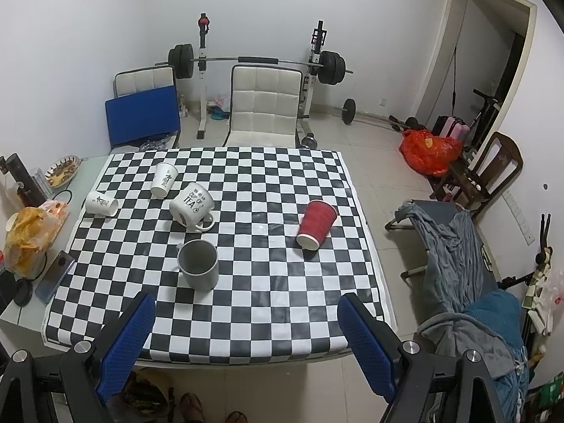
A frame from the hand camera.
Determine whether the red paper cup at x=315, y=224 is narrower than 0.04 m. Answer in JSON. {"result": false}
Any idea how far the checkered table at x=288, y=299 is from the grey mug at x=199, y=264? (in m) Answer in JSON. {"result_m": 0.221}
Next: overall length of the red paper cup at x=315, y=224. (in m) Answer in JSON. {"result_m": 0.135}
